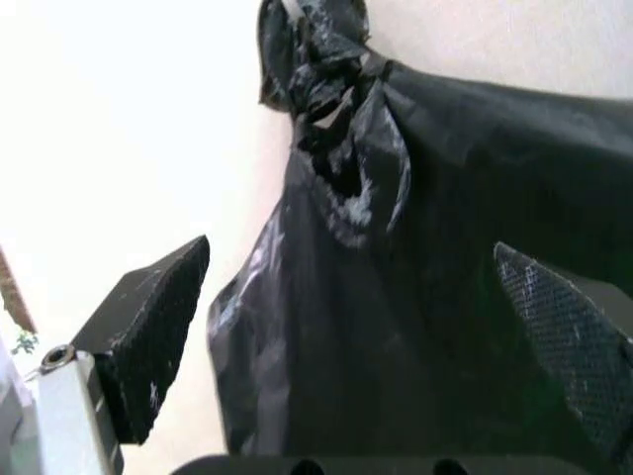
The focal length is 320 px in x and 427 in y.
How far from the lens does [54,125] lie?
1.139 ft

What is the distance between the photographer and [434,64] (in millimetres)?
183

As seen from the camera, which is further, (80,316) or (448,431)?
(80,316)

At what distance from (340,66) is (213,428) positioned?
1.013 feet

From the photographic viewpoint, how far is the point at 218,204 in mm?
276

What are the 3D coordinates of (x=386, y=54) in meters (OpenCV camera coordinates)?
(0.046, -0.084, 0.195)

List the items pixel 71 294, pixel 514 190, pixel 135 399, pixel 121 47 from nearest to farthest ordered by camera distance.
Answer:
pixel 135 399
pixel 514 190
pixel 121 47
pixel 71 294

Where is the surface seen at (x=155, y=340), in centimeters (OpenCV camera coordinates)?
(-4.1, 2.0, 8.3)

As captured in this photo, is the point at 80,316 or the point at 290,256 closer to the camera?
the point at 290,256

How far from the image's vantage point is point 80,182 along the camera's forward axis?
1.148 feet

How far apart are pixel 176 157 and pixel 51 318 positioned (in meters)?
0.315

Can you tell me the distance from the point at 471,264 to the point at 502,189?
0.036m

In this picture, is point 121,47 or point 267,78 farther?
point 121,47

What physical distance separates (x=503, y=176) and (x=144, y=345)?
0.150 m

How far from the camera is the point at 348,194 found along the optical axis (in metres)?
0.186

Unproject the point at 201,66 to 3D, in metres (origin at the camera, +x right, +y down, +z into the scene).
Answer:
(-0.088, -0.103, 0.255)

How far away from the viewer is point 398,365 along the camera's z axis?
0.196m

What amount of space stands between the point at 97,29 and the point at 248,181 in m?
0.189

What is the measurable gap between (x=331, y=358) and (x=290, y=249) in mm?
57

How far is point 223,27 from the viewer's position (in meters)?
0.240

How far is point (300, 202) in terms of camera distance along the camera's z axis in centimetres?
20.4

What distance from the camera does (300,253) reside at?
203 millimetres

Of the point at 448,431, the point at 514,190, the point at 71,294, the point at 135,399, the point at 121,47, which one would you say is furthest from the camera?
the point at 71,294
